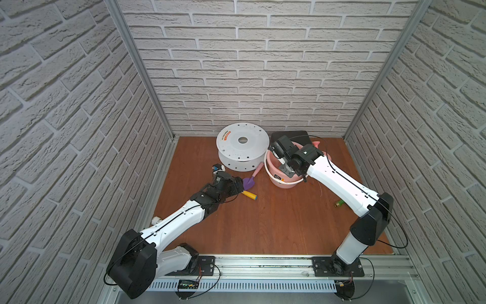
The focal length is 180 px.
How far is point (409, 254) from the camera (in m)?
0.781
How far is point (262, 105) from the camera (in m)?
1.082
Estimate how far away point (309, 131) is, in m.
1.220
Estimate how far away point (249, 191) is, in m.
0.957
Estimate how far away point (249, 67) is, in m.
0.908
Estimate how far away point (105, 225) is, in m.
0.706
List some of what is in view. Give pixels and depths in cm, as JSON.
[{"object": "white cable spool", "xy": [241, 147], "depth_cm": 104.6}]
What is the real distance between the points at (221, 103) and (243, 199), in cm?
56.5
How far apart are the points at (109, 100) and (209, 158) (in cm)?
54.9
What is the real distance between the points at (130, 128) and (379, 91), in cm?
124.8
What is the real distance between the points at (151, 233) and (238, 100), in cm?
81.0
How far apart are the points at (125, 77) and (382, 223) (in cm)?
108.6
